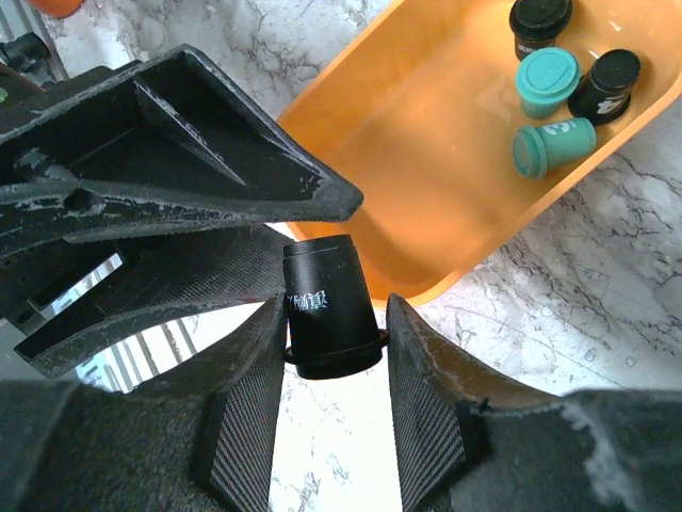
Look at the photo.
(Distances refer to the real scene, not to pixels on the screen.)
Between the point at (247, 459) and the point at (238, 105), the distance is 10.8 cm.
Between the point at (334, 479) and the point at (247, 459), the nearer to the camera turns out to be the point at (247, 459).
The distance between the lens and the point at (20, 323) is 15.6 cm.
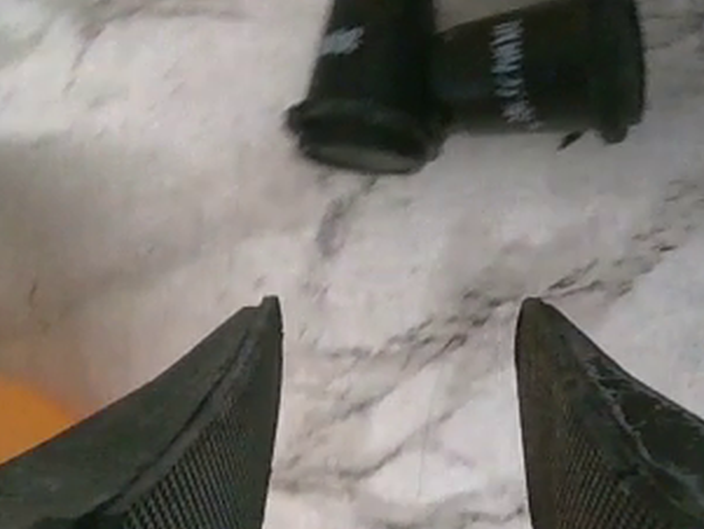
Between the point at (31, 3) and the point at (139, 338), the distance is 9.8 cm.
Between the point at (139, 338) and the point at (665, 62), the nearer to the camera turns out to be the point at (665, 62).
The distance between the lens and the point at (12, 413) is 22.7 cm.
